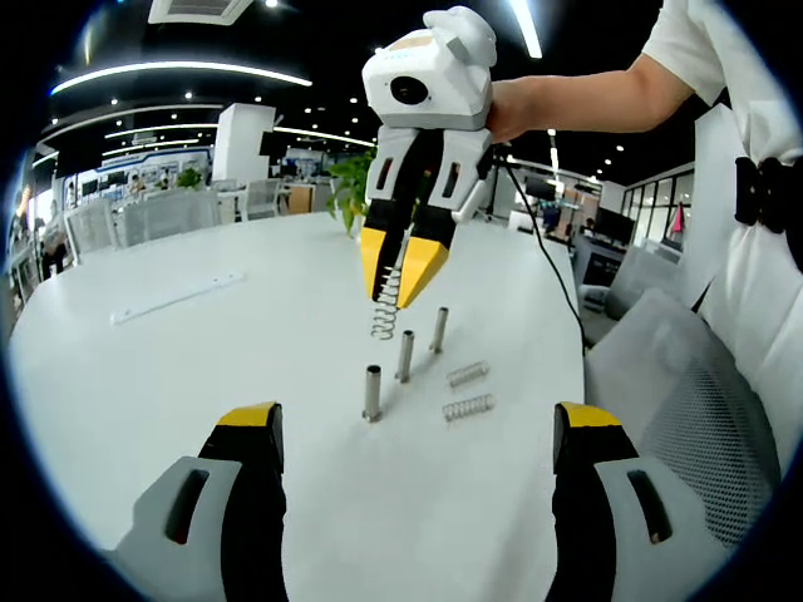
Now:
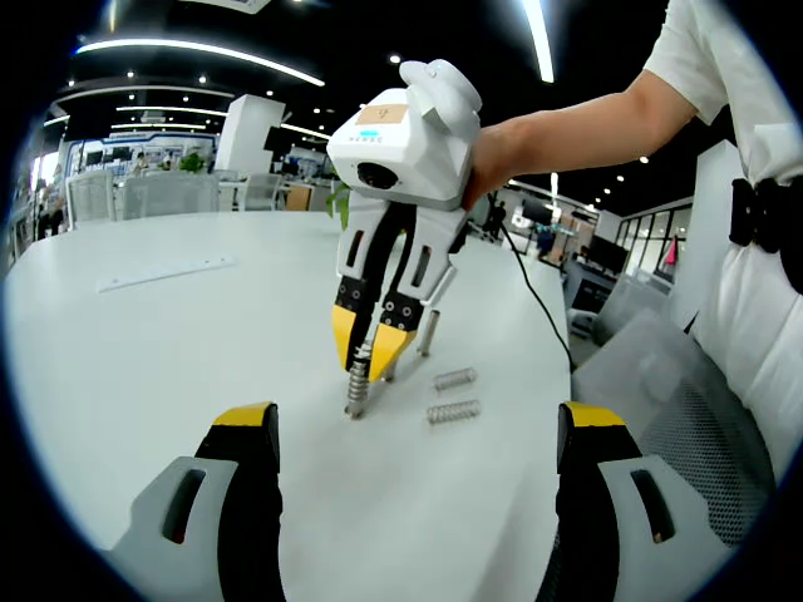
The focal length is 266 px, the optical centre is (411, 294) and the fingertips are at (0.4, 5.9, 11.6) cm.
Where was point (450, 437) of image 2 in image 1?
[465, 434]
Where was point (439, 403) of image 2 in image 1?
[454, 400]
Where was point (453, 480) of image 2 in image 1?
[469, 476]
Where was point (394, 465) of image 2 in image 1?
[410, 467]
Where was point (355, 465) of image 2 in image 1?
[374, 468]
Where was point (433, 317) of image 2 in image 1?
[442, 315]
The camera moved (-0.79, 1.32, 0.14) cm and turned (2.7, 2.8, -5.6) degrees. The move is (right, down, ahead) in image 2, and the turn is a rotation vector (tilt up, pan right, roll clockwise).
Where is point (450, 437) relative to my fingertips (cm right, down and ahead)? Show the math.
In image 1: (465, 434)
Lens distortion: significant, but it mostly cancels in the depth
Corrected for the turn = (465, 434) rotated by (-2.7, -2.8, 5.6) degrees = (438, 453)
Shift in y = 453 − 437 = 16 px
Pixels from centre = 453 − 294 = 159 px
Depth = (focal length × move down − pixels from centre × move ahead) ÷ shift = (266 × 1.32 − 159 × 0.14) ÷ 16 = (351.12 − 22.26) ÷ 16 = 328.86 ÷ 16 = 20.6 cm
Right of the camera ≈ 3.4 cm
Down from the camera ≈ 12.5 cm
Offset = (right, down, depth) − fingertips = (3.4, 12.5, 20.6) − (0.4, 5.9, 11.6) = (3.0, 6.6, 9.0) cm
Between the fingers? no
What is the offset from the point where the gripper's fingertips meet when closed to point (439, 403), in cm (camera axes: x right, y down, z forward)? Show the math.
In image 1: (454, 400)
Lens distortion: small
Corrected for the turn = (454, 400) rotated by (-2.7, -2.8, 5.6) degrees = (430, 417)
Shift in y = 417 − 403 = 14 px
Pixels from centre = 417 − 294 = 123 px
Depth = (focal length × move down − pixels from centre × move ahead) ÷ shift = (266 × 1.32 − 123 × 0.14) ÷ 14 = (351.12 − 17.22) ÷ 14 = 333.9 ÷ 14 = 23.8 cm
Right of the camera ≈ 2.7 cm
Down from the camera ≈ 10.4 cm
Offset = (right, down, depth) − fingertips = (2.7, 10.4, 23.8) − (0.4, 5.9, 11.6) = (2.3, 4.5, 12.2) cm
Between the fingers? no
